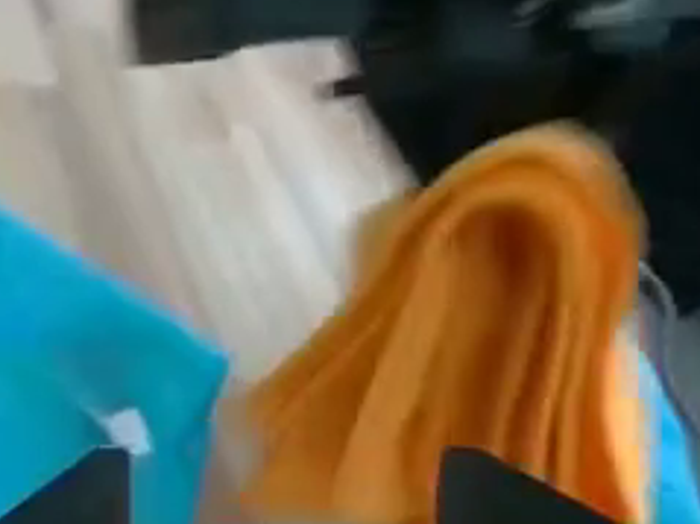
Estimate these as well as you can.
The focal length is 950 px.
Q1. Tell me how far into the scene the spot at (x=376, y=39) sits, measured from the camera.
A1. 0.211 m

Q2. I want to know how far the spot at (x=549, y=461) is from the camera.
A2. 0.184 m

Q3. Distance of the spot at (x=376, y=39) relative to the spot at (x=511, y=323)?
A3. 0.069 m

